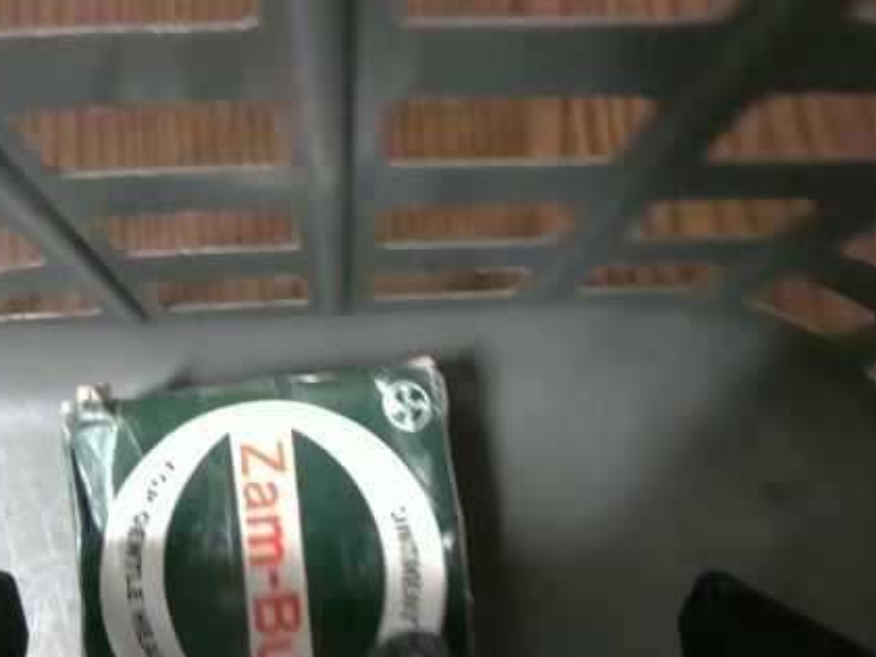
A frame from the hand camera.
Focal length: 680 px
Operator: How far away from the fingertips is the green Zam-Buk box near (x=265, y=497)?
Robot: About 2.1 centimetres.
